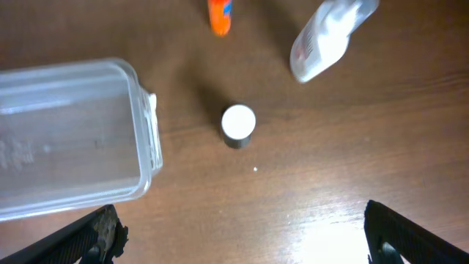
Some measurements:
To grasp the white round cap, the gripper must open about 3 cm.
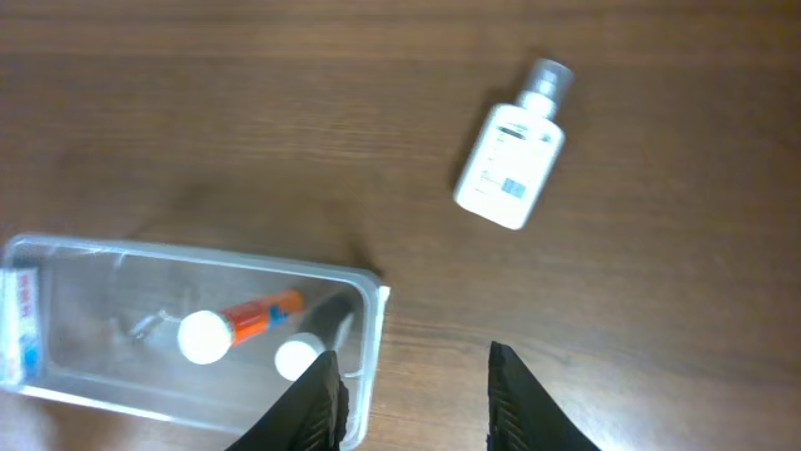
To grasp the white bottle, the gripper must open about 7 cm.
